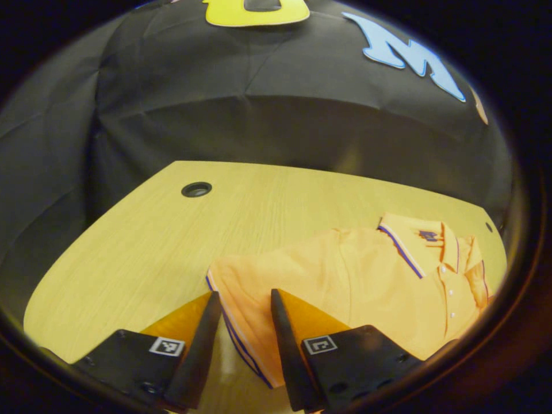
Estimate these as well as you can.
[request] how far the sleeve cuff near <236, 333> from the point at <329, 173>
Tell me briefly.
[reply] Around 36.8 cm.
[request] Does the camera see the point at <260, 195> at a greater distance than the sleeve cuff near <236, 333>? (Y/N)
[reply] Y
[request] Is the point at <348, 167> less than 20 cm out from the lens? (Y/N)
[reply] N
[request] Which is closer to the camera if you compare the point at <215, 258> and the point at <236, 324>? Tell me briefly.
[reply] The point at <236, 324>.
[request] How far away from the viewer does the point at <329, 173> sit? Tell me briefly.
[reply] Its depth is about 38.6 cm.
[request] I need to know which is nearer the camera, the point at <399, 189> or the point at <101, 267>. Tell me briefly.
[reply] It looks like the point at <101, 267> is nearer.
